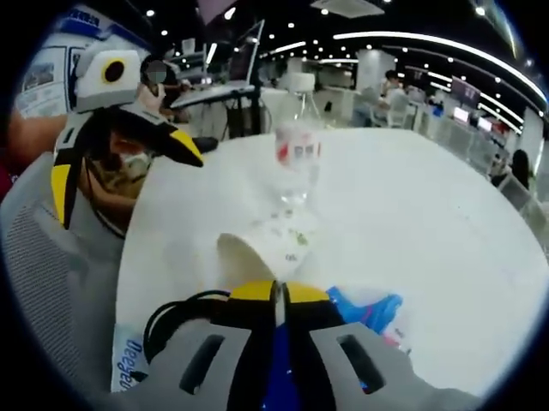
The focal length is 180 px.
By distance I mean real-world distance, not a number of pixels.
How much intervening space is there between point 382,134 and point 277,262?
711mm

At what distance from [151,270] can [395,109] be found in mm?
2825

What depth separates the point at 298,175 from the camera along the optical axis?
0.765ft

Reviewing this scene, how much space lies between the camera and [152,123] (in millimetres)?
144

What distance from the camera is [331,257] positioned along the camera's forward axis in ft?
0.63

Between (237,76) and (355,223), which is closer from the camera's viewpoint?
(355,223)

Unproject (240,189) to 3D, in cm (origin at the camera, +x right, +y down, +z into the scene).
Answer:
(-6.1, -2.1, 29.3)

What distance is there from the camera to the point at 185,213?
0.25 metres

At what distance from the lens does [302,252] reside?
14.3cm

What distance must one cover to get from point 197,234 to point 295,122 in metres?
0.18

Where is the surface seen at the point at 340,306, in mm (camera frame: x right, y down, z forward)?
(48, 80, 117)

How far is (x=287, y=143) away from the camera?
0.685 feet

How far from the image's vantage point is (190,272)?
172 millimetres

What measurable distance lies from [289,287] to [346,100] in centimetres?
441.1

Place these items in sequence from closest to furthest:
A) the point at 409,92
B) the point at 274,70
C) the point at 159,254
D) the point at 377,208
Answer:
the point at 159,254 < the point at 377,208 < the point at 409,92 < the point at 274,70

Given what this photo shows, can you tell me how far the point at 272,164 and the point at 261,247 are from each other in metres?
0.26

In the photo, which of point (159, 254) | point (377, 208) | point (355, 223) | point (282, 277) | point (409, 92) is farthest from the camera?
point (409, 92)

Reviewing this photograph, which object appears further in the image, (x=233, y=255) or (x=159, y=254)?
(x=159, y=254)

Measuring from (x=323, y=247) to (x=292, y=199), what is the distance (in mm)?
95

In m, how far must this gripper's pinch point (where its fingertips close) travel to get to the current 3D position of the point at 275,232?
0.04

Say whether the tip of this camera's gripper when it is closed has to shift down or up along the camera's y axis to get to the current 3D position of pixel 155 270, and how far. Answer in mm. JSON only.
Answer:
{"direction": "down", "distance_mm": 25}

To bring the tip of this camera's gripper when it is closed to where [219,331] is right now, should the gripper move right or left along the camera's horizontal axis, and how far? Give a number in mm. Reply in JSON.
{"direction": "left", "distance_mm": 34}

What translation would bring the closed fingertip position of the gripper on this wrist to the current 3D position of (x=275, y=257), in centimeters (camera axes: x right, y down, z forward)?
(-1.3, -1.5, 0.0)

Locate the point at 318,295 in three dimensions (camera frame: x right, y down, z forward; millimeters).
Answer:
(23, 53, 91)

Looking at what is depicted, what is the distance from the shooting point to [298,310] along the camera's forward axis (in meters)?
0.08

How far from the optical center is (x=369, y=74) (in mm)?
3519

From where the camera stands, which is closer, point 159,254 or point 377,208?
point 159,254
